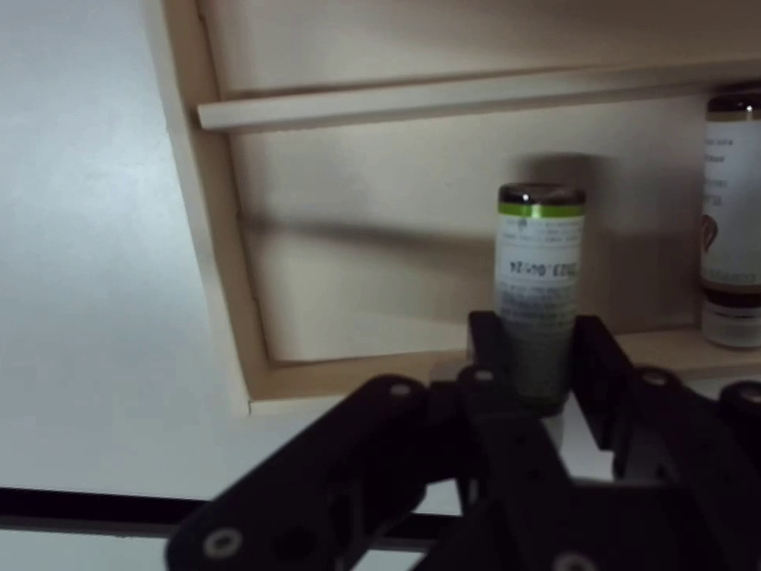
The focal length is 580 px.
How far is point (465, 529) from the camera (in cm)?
8.7
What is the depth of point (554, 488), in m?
0.086
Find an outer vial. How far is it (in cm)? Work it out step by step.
Position in the image: (751, 117)
Edge pixels: (734, 346), (753, 93)
Span in the image = √((753 - 734)² + (346 - 93)²) = 254 px
True span ≈ 7.7 cm
Distance = focal length × true span / span in the image = 580 × 7.7 / 254 = 17.6 cm
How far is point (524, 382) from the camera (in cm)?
16.1
